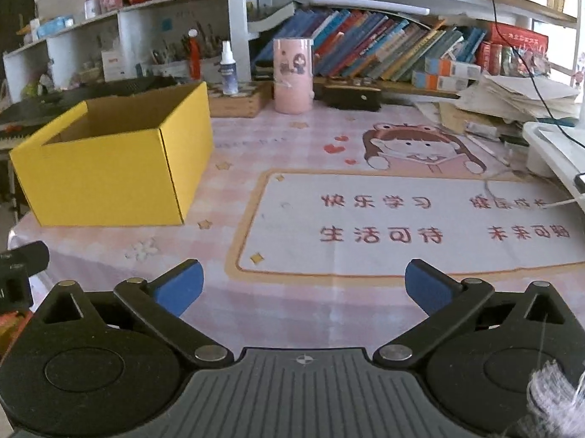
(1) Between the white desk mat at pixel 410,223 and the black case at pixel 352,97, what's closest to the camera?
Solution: The white desk mat is closer to the camera.
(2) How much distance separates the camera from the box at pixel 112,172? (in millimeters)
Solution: 294 millimeters.
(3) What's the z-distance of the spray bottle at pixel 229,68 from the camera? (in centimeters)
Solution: The depth is 61.3 centimeters.
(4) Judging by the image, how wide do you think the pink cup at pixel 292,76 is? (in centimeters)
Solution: 8.2 centimeters wide.
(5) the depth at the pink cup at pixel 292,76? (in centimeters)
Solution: Close to 61.7 centimeters.
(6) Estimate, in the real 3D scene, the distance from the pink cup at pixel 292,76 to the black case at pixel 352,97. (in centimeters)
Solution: Somewhere around 14.2 centimeters.
